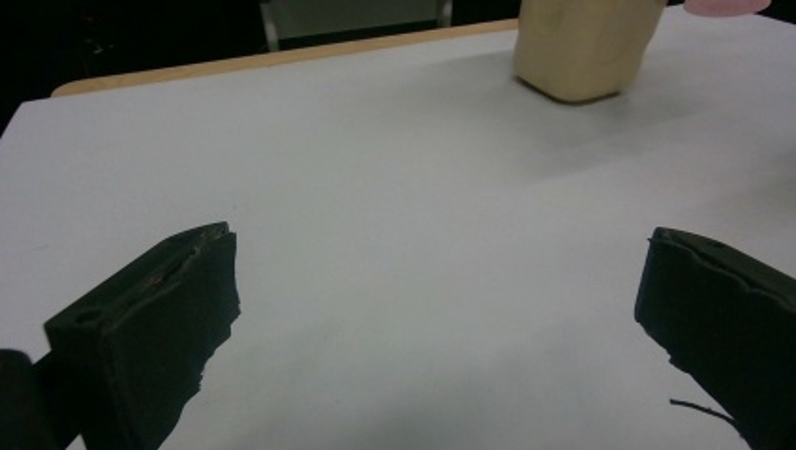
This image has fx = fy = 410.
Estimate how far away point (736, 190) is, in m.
0.242
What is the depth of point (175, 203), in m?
0.234
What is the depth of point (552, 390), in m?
0.151
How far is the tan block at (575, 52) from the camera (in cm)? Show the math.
Physical span ≈ 9.6 cm
Edge pixels: (515, 52), (642, 52)
Span in the image = 642 − 515 = 127 px
Depth = focal length × physical span ÷ span in the image = 410 × 9.6 ÷ 127 = 31.0 cm
